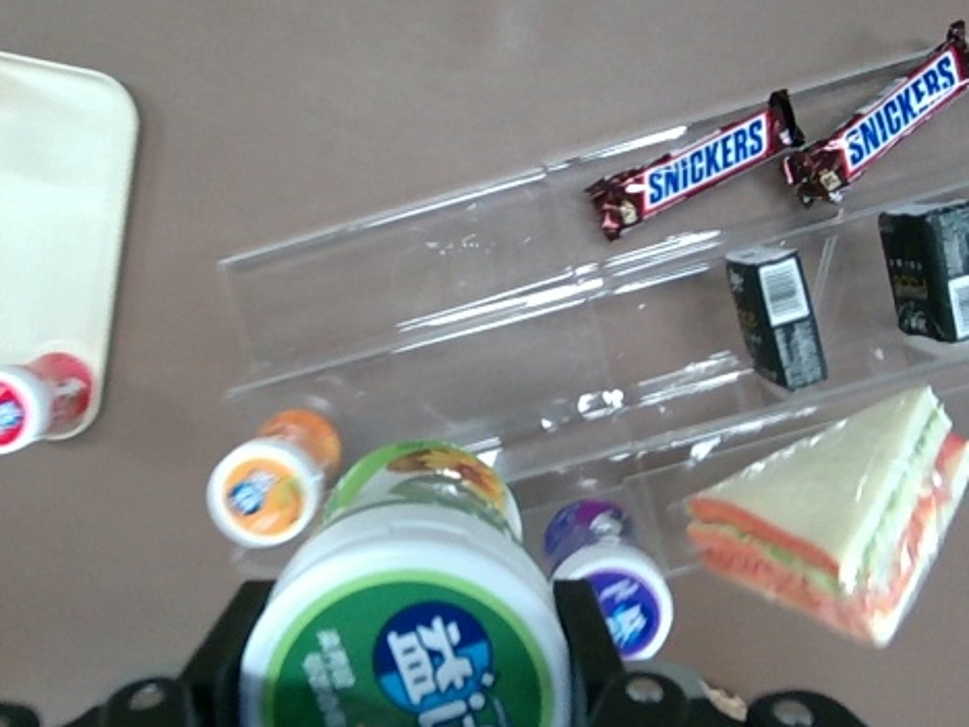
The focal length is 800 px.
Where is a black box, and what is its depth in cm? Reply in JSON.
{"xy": [769, 291], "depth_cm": 42.0}
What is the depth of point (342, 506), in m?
0.18
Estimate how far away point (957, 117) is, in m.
0.53
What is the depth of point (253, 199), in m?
0.56
